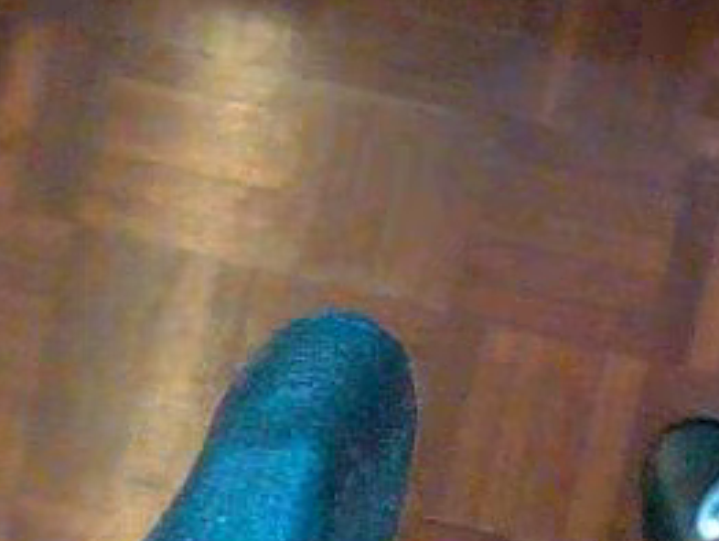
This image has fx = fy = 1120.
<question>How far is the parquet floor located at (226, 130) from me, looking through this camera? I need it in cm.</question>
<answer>73.5 cm</answer>
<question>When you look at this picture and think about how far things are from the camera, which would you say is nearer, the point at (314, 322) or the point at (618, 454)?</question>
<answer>The point at (314, 322)</answer>
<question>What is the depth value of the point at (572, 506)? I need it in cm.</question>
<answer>65.4 cm</answer>
